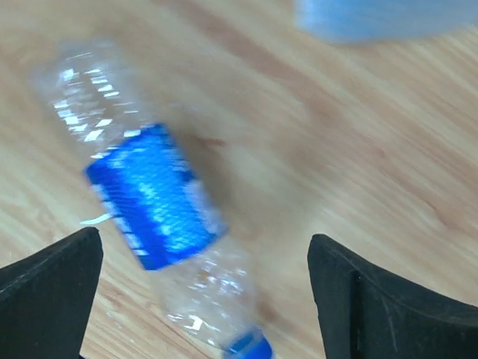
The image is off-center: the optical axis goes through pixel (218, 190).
Where does the blue-labelled bottle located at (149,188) lie, in mm, relative to the point between the gripper's closed fingertips? Use camera axes x right, y down, z forward. Answer: (-33, -19, 73)
